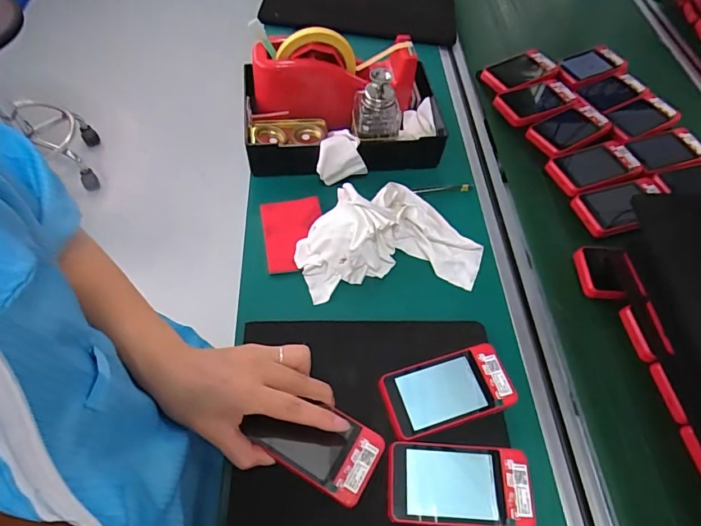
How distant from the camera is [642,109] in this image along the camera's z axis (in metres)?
0.699

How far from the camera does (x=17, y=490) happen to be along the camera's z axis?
0.580 ft

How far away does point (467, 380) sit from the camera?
415 mm

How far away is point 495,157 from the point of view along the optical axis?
63.4 cm

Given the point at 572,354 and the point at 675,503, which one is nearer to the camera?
the point at 675,503

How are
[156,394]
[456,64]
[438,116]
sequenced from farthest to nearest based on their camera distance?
[456,64]
[438,116]
[156,394]

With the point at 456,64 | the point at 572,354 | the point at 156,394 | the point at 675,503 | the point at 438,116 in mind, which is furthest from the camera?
the point at 456,64

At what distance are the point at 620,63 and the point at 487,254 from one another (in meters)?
0.511

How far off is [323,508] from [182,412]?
0.150 meters

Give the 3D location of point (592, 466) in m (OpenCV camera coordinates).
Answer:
(0.228, 0.192, 0.415)

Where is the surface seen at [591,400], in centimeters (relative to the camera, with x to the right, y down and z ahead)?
(26.4, 15.1, 48.2)

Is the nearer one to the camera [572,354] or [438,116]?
[572,354]

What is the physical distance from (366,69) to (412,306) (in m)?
0.326

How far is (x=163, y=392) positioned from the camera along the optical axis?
351mm

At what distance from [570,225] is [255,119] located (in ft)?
1.391

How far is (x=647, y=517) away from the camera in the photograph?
1.403 ft

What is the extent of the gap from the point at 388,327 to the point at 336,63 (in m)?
0.326

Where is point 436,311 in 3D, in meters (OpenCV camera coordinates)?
(0.093, 0.053, 0.475)

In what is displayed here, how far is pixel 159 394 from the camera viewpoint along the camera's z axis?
0.352 metres

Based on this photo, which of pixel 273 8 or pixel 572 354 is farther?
pixel 273 8

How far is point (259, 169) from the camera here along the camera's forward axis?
1.816 feet

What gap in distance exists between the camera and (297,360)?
0.387 m

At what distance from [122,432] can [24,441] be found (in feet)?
0.389
